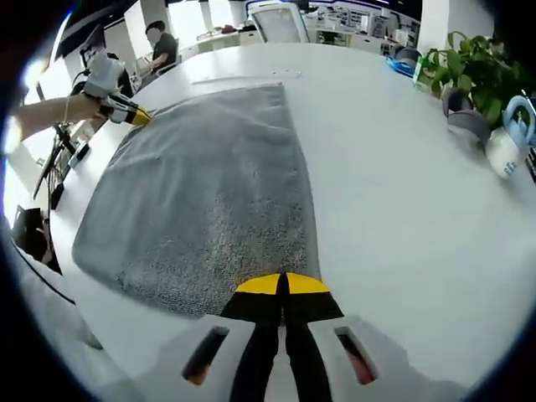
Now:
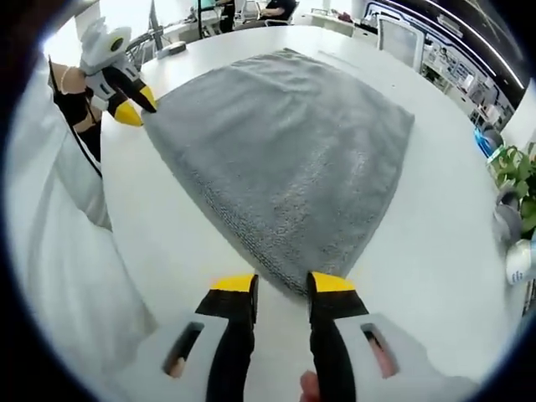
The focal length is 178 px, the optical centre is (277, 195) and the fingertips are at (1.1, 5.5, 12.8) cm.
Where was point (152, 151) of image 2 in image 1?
[105, 290]
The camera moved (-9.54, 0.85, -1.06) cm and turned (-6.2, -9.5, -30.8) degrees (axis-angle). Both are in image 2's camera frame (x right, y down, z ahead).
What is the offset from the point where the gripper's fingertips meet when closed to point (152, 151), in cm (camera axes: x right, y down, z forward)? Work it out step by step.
Same point in image 1: (105, 290)
Lens distortion: too large to triangulate
Depth ≈ 17.0 cm
Right of the camera ≈ -15.0 cm
Down from the camera ≈ -5.4 cm
From the fingertips = (right, down, depth) - fingertips = (-15.0, -5.4, 17.0) - (1.1, 5.5, 12.8) = (-16.1, -10.9, 4.2) cm
Is that point where the fingertips would close? no
